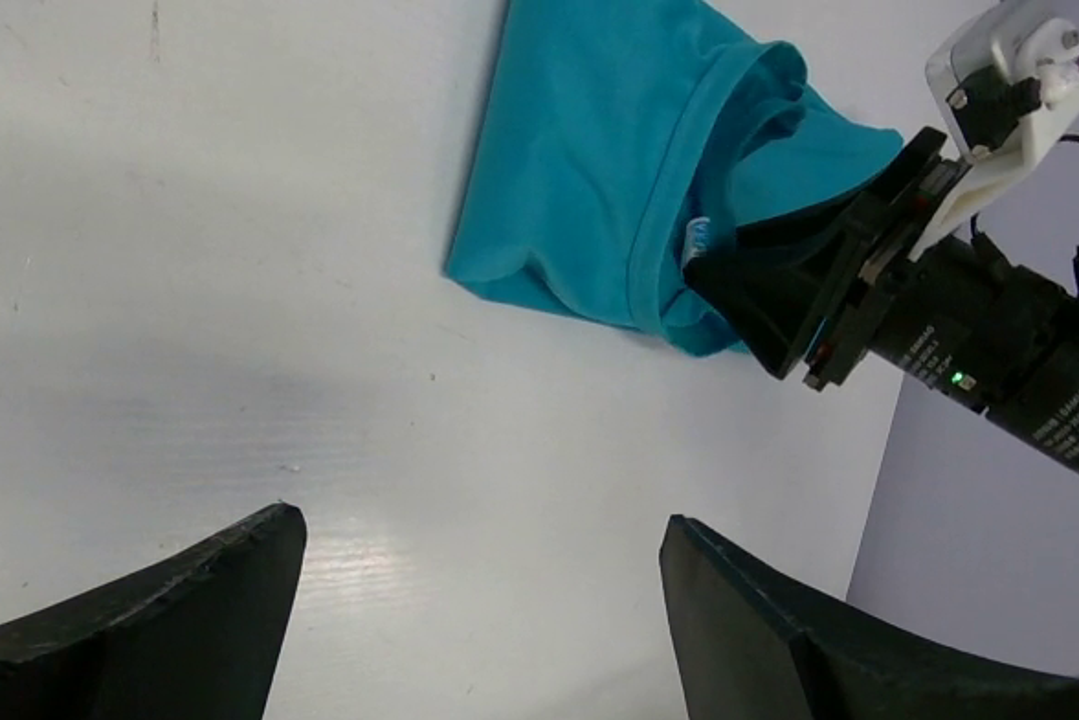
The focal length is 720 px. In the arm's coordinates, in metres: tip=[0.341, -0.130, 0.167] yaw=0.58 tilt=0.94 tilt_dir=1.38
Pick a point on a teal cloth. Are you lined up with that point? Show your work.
Teal cloth: at (641, 118)
Spot straight below the gripper: (195, 411)
Error right in the image: about 0.193 m
Error up in the image: about 0.114 m
Image right, in the arm's axes = (cos(yaw), sin(yaw)) = (cos(0.58), sin(0.58)) = (0.836, 0.548)
Image up, in the arm's axes = (-sin(yaw), cos(yaw)) = (-0.548, 0.836)
Move = error right * image right + error up * image up = 0.193 * (0.836, 0.548) + 0.114 * (-0.548, 0.836) = (0.099, 0.201) m
Target = tip + move = (0.341, -0.130) + (0.099, 0.201) = (0.440, 0.071) m
Length of the move = sqrt(0.099^2 + 0.201^2) = 0.224 m
Lined up (within 0.02 m)? 0.224 >= 0.02, so no
